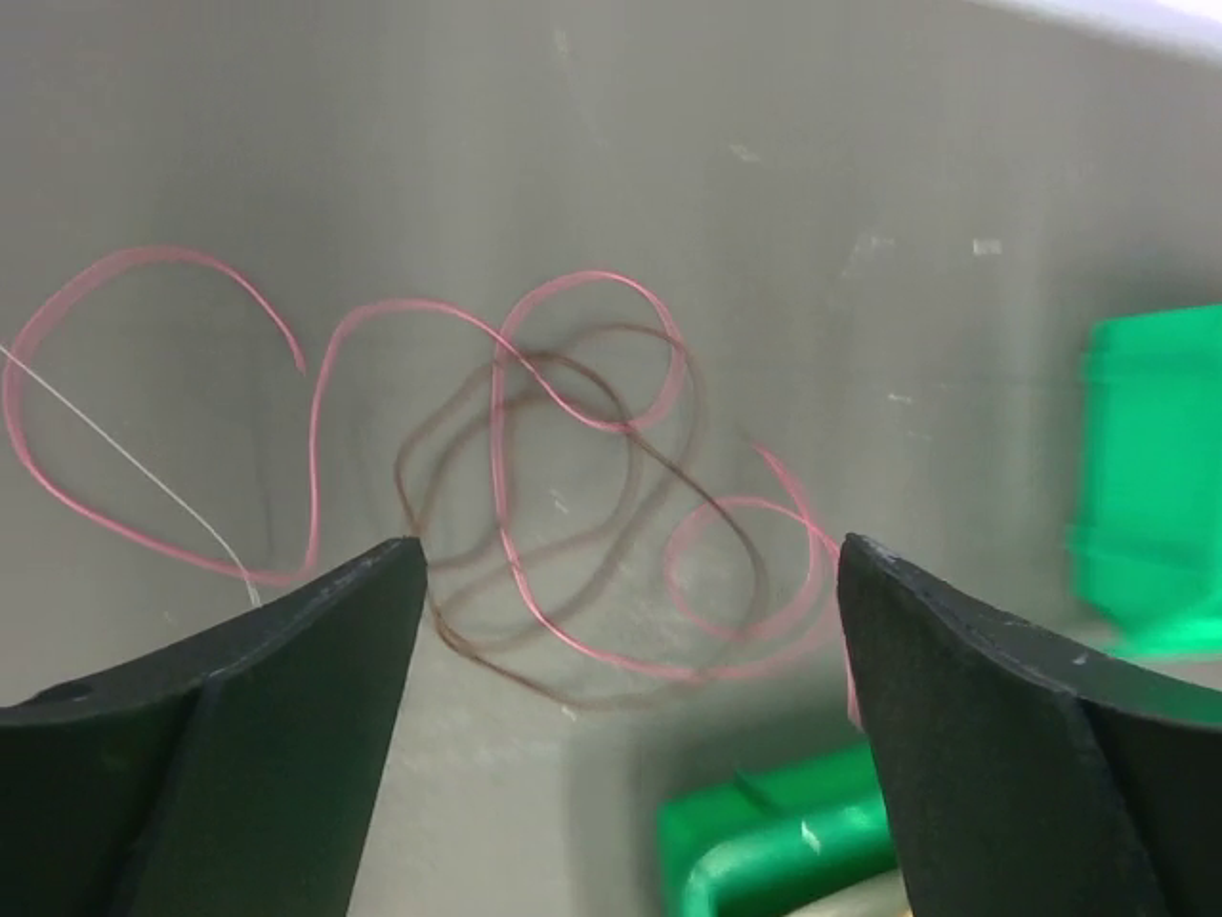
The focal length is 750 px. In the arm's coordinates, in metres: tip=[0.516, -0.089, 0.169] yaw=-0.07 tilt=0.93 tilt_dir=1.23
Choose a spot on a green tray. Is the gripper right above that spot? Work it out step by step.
Green tray: at (760, 845)
Where the gripper would land: (504, 516)
Error right in the picture ≈ 0.084 m
Error up in the picture ≈ -0.118 m
Picture right, in the arm's axes = (cos(yaw), sin(yaw)) = (cos(-0.07), sin(-0.07)) = (0.998, -0.070)
Picture up, in the arm's axes = (-sin(yaw), cos(yaw)) = (0.070, 0.998)
Move = error right × picture right + error up × picture up = 0.084 × (0.998, -0.070) + (-0.118) × (0.070, 0.998) = (0.076, -0.124) m
Target = tip + move = (0.516, -0.089) + (0.076, -0.124) = (0.592, -0.213) m
Distance to move = √(0.076² + (-0.124)²) = 0.145 m
Lined up (within 0.02 m)? 0.145 ≥ 0.02, so no
